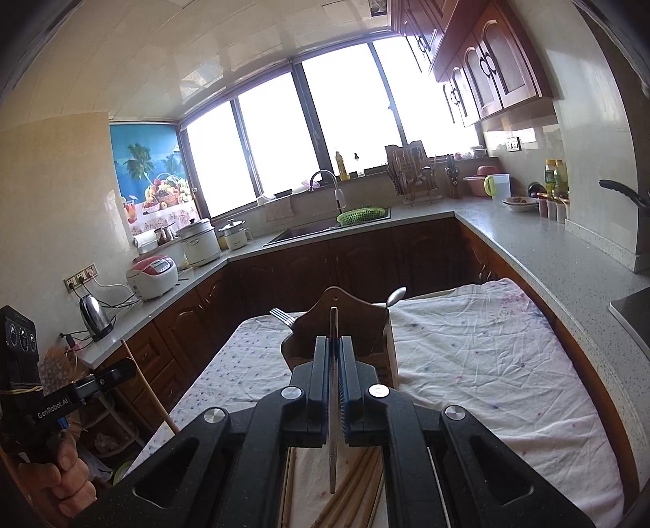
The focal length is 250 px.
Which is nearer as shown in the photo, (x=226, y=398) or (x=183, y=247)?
(x=226, y=398)

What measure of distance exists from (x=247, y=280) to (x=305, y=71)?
1.689m

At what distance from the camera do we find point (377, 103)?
1.504 m

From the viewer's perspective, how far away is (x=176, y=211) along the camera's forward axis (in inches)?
72.31

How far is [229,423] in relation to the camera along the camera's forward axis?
6.0 cm

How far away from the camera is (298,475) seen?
0.812 feet

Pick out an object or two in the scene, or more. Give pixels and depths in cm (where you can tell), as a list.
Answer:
- shiny spoon (396,299)
- fork (282,316)
- thin grey metal chopstick (333,406)
- dark wooden utensil holder (365,326): 32.8 cm

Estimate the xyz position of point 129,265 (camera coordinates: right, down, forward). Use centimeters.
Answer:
(-131.4, -8.1, 124.6)

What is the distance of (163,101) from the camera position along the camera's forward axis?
4.416 ft

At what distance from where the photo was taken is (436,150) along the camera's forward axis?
5.085 ft

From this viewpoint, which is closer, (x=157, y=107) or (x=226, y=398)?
(x=226, y=398)

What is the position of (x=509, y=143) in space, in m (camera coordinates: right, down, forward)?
(1.106, -0.827, 1.074)

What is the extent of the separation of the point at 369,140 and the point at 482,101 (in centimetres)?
96.5

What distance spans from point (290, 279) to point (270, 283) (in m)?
0.140

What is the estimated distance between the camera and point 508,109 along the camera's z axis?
61.0cm

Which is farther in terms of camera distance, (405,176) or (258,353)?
(405,176)

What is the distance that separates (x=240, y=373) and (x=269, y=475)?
48.3 cm

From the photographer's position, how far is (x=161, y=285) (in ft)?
3.540
